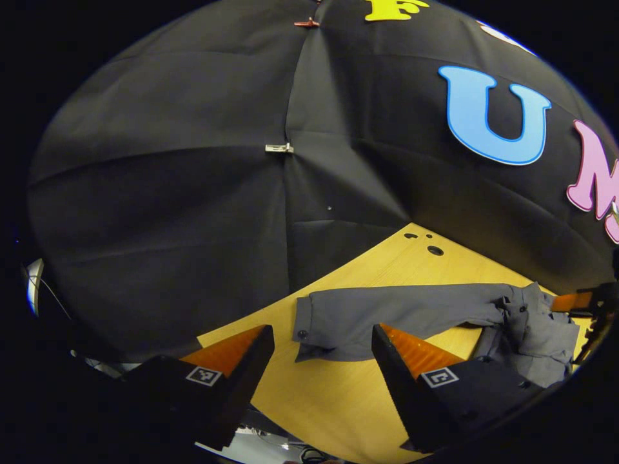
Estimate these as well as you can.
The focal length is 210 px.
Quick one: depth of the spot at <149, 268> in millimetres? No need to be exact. 486 millimeters.
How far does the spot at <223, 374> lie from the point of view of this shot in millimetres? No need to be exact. 72 millimeters.
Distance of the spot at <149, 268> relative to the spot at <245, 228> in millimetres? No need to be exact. 353 millimeters.
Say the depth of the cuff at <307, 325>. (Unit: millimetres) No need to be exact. 279 millimeters.
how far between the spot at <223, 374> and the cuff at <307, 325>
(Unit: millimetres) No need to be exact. 224 millimeters.
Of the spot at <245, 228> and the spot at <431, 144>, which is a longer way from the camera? The spot at <245, 228>.
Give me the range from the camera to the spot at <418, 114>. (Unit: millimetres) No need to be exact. 450 millimeters.
